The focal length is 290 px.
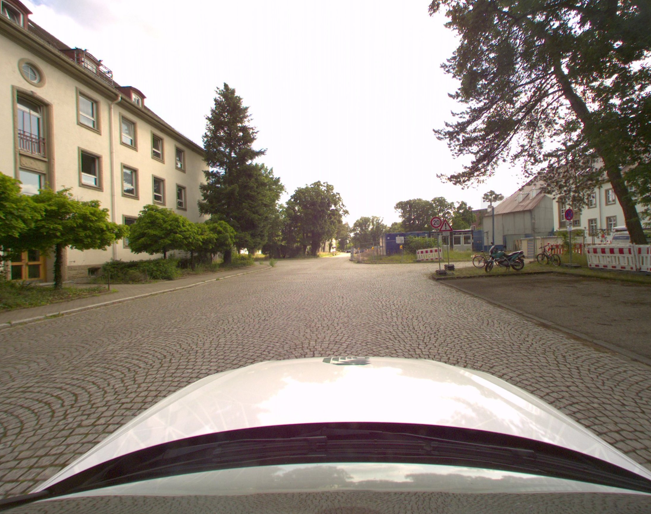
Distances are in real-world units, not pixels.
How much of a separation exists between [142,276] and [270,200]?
4491 cm

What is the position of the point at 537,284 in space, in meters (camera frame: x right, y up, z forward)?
(7.64, -0.97, 9.91)

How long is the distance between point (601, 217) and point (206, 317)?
5179 cm

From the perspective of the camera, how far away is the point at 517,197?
60.9 metres

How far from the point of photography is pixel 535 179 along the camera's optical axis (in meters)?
18.7

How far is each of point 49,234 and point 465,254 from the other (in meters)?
27.8

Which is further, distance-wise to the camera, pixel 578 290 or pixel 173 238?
pixel 173 238

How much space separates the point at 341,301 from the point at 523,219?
205 feet

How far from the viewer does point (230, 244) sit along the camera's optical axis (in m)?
24.2

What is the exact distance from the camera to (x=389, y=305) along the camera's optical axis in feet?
24.2

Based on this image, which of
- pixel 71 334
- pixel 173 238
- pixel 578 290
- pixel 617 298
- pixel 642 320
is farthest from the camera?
pixel 173 238

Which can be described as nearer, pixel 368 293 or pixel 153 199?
pixel 368 293

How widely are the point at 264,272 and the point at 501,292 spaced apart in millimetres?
17077

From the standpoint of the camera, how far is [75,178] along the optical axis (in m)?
16.9

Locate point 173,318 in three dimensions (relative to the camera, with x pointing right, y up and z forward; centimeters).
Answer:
(-357, -143, 708)

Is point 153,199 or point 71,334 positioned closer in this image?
point 71,334

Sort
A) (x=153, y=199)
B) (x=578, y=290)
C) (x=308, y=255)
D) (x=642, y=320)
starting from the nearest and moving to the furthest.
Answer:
(x=642, y=320) → (x=578, y=290) → (x=153, y=199) → (x=308, y=255)

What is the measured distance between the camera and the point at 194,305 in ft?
28.2

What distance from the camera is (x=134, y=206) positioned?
21175 millimetres

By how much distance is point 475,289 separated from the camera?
979 centimetres

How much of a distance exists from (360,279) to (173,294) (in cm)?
826

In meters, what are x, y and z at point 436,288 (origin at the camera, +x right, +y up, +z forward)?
(4.35, -1.19, 10.93)

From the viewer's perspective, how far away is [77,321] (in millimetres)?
7647
